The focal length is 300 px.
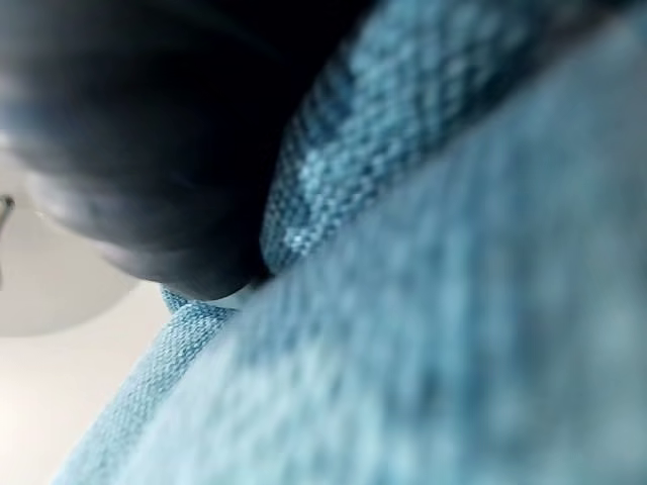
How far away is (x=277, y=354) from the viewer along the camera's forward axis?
0.05 meters

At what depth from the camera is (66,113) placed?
38 mm

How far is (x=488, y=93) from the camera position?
0.04 m

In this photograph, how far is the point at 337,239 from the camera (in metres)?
0.05

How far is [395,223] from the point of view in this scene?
0.07 m

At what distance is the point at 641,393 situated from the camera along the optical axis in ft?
0.12

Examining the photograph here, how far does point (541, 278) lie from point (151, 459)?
0.10 meters

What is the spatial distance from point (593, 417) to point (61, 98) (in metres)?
0.07

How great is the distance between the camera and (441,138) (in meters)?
0.05

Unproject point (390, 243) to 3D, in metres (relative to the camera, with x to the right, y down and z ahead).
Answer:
(0.016, -0.003, 0.064)

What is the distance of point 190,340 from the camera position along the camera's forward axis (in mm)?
88

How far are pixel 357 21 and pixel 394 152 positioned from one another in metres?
0.02

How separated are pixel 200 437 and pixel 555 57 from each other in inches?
3.15

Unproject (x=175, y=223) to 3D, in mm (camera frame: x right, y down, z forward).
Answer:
(-24, -5, 53)

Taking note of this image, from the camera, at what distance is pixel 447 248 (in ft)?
0.19

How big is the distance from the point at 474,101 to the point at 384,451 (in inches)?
2.26

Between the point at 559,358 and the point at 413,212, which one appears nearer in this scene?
the point at 559,358

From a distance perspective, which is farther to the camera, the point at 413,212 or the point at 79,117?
the point at 413,212

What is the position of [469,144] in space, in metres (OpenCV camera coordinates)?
(0.023, -0.017, 0.046)

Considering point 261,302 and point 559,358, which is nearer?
point 559,358
